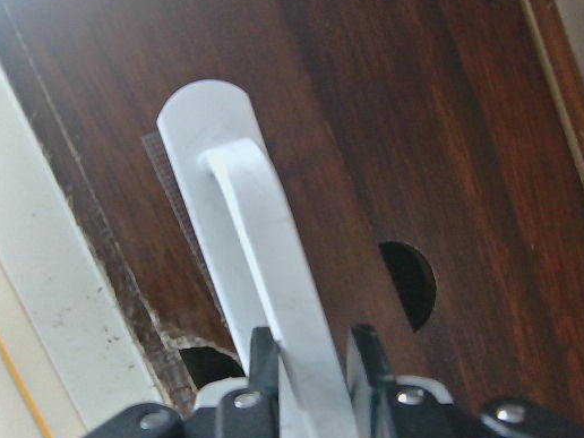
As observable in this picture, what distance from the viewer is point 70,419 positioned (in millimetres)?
183

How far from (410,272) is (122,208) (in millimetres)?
110

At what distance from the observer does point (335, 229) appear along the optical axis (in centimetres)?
19.1

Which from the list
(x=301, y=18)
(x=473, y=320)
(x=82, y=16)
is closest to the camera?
(x=82, y=16)

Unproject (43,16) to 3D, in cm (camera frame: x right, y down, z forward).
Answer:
(-7.9, -6.5, 16.7)

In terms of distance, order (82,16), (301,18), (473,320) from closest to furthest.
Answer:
1. (82,16)
2. (301,18)
3. (473,320)

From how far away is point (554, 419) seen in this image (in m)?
0.103

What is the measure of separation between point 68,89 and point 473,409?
19.5 cm

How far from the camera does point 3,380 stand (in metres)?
0.178

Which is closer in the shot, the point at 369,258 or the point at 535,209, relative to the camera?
the point at 369,258

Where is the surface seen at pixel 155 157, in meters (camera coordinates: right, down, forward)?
(-0.047, -0.021, 0.180)

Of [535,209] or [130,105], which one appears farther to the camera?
[535,209]

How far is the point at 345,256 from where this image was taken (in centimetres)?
19.1

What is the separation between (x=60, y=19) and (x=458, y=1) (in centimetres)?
14.6

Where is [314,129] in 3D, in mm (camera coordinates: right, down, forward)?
(8, -33, 193)

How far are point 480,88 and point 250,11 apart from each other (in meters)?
0.095

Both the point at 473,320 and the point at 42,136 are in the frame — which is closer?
the point at 42,136

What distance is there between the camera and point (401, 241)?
0.674 ft

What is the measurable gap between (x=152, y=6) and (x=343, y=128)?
79mm

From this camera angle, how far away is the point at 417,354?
19.7 cm

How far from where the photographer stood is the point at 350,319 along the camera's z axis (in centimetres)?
19.1

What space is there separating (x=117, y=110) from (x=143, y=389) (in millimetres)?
98

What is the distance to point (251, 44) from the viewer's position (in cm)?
18.6
